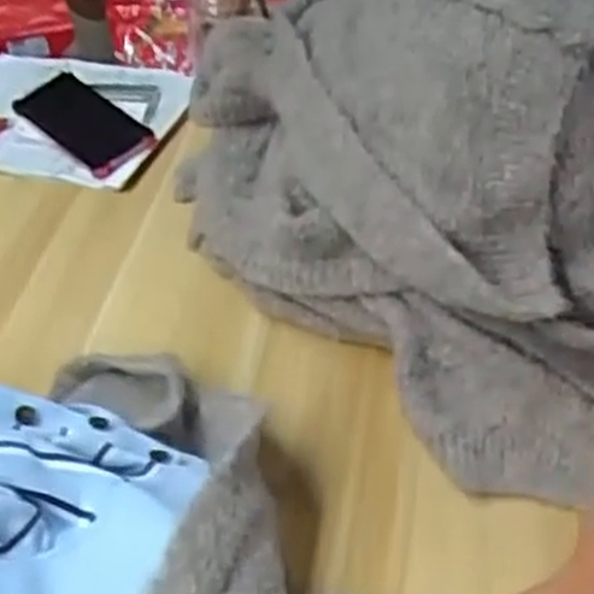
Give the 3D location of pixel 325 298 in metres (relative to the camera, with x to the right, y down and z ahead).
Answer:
(0.023, 0.001, 0.756)

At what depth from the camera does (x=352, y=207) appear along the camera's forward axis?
71.3cm

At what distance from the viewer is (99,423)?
66.1 cm

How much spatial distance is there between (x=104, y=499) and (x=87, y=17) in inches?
38.81

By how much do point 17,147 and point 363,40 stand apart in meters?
0.44

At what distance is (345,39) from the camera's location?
74.4 cm

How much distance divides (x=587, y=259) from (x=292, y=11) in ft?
1.17

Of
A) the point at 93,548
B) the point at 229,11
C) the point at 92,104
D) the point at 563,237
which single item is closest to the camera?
the point at 93,548

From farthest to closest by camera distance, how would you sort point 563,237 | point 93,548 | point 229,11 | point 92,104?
point 92,104 > point 229,11 > point 563,237 > point 93,548

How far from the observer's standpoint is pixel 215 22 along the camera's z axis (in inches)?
37.04

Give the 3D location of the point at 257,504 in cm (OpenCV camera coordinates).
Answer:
(-2.4, 12.7, 61.0)

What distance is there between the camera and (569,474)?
67.9 cm

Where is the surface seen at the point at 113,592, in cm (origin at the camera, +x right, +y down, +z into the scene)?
(-10.0, 16.1, 55.2)

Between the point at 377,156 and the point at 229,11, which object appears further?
the point at 229,11

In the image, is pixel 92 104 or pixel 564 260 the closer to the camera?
pixel 564 260

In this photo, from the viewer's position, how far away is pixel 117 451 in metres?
0.65

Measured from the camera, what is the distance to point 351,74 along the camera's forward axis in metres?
0.73

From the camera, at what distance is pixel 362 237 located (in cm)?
70.5

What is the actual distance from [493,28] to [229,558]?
0.39m

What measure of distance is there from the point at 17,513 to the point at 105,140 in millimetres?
506

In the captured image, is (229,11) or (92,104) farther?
(92,104)

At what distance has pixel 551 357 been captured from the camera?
683mm

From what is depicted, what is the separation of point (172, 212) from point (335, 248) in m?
0.28
